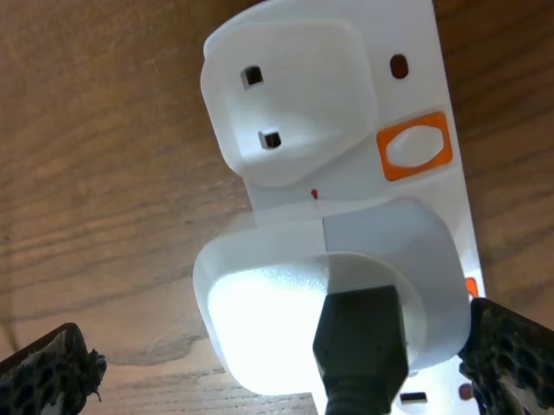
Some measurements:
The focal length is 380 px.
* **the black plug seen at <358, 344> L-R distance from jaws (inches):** right: 0.7
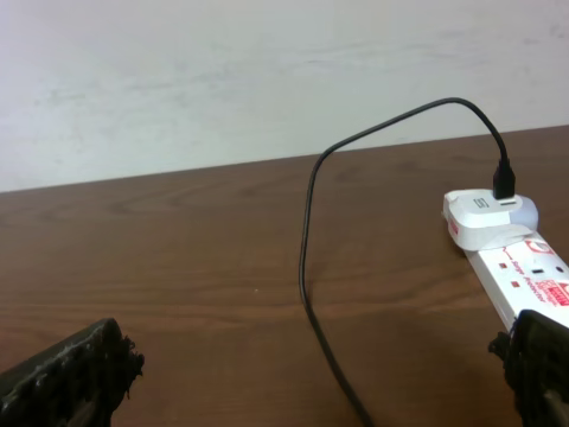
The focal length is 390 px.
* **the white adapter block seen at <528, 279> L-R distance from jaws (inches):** right: 6.6
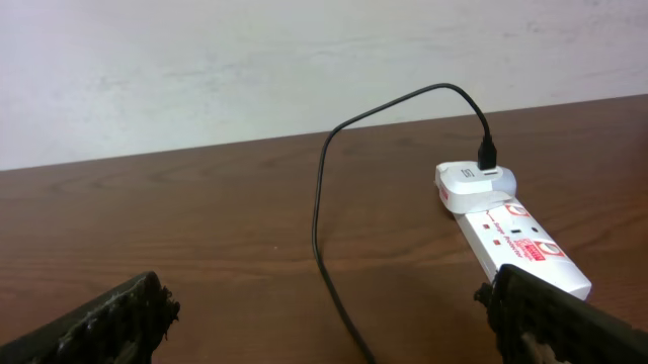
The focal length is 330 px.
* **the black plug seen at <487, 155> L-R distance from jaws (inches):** right: 6.6
